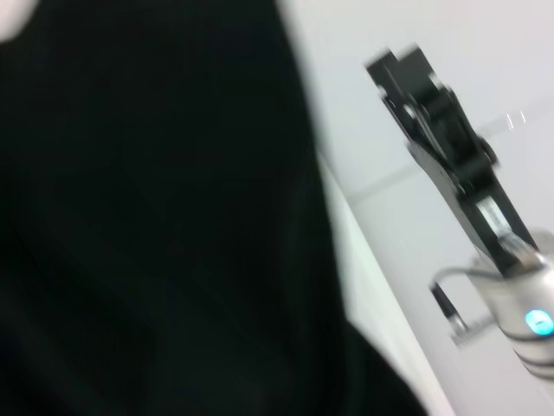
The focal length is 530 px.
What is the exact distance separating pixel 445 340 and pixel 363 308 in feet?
0.718

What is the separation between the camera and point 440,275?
27.21 inches

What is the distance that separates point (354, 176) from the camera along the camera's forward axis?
2.357ft

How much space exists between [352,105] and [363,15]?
116mm

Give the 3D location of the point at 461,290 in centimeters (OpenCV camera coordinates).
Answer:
(24.5, 10.2, 68.3)

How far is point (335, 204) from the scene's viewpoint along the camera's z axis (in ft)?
2.141

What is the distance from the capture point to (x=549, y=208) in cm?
63.1

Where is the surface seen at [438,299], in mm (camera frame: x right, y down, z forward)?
(218, 115, 691)

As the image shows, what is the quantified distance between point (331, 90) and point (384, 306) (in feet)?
0.982

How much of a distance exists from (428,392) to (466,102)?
1.147 ft

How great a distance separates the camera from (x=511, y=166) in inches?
25.33

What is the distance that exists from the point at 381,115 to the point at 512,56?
0.166m

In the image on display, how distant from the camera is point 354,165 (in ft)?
2.353

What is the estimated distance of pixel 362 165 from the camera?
0.713m

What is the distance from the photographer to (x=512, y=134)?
640 mm

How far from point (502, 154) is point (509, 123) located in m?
0.038

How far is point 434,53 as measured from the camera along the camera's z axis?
667mm

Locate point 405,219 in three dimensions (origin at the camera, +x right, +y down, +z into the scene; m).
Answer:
(0.177, 0.011, 0.697)
